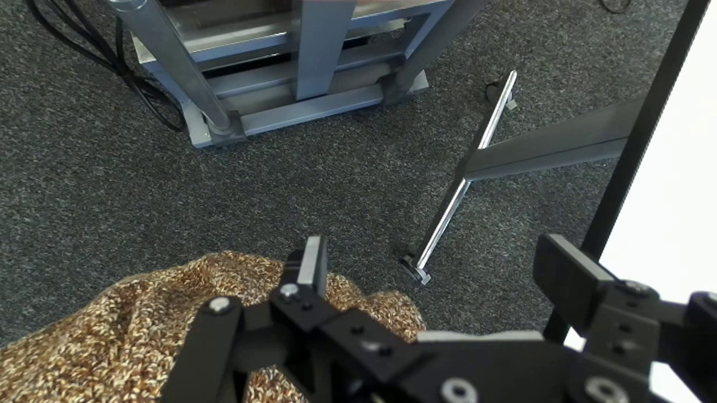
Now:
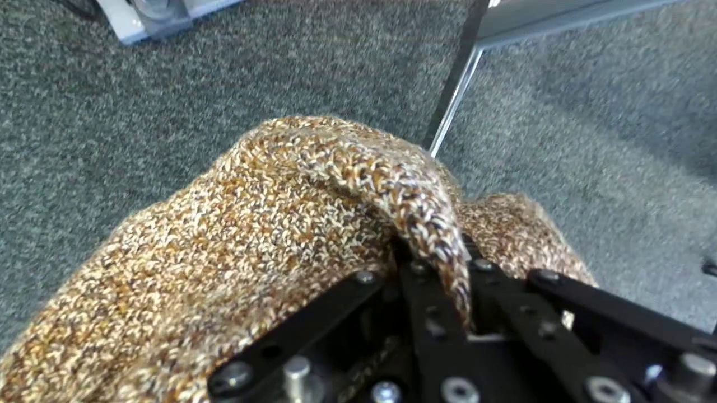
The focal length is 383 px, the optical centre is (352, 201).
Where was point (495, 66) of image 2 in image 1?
[494, 195]
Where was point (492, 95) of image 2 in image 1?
[490, 220]
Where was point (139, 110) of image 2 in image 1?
[195, 194]
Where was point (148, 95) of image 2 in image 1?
[203, 185]
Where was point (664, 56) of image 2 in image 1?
hidden
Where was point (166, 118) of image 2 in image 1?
[212, 202]
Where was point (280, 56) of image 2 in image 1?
[309, 167]
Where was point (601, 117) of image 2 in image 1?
hidden
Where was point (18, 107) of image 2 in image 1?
[112, 182]
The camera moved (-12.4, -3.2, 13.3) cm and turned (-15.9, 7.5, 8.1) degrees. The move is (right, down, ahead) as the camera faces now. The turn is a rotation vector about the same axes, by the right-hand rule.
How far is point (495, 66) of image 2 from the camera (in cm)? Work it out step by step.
Same point in image 1: (494, 195)
Lens distortion: small
Corrected for the turn = (494, 195) rotated by (15.9, -7.5, -8.1) degrees = (435, 71)
Shift in x = 435 - 495 = -60 px
Pixels from centre = 435 - 352 = 83 px
Depth = (focal length * move right - pixels from centre * move ahead) / shift = (383 * (-12.4) - 83 * 13.3) / (-60) = (-4749.2 - 1103.9) / (-60) = -5853.1 / (-60) = 97.6 cm
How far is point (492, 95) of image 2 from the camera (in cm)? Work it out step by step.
Same point in image 1: (490, 220)
Lens distortion: small
Corrected for the turn = (490, 220) rotated by (15.9, -7.5, -8.1) degrees = (433, 97)
Shift in x = 433 - 492 = -59 px
Pixels from centre = 433 - 352 = 81 px
Depth = (focal length * move right - pixels from centre * move ahead) / shift = (383 * (-12.4) - 81 * 13.3) / (-59) = (-4749.2 - 1077.3) / (-59) = -5826.5 / (-59) = 98.8 cm
